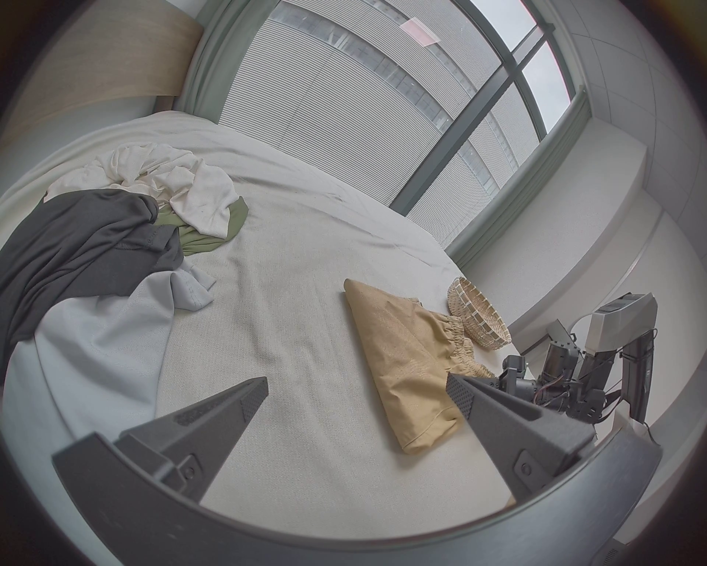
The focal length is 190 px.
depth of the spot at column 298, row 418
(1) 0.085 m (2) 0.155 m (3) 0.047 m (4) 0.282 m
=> 2
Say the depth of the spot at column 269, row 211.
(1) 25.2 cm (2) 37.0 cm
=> 2
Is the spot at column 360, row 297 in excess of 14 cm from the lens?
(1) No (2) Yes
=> 2
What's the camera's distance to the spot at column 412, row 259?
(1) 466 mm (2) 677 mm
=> 2
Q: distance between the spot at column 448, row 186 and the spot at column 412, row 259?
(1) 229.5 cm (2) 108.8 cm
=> 2
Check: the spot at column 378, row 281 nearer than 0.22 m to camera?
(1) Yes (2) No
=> 2
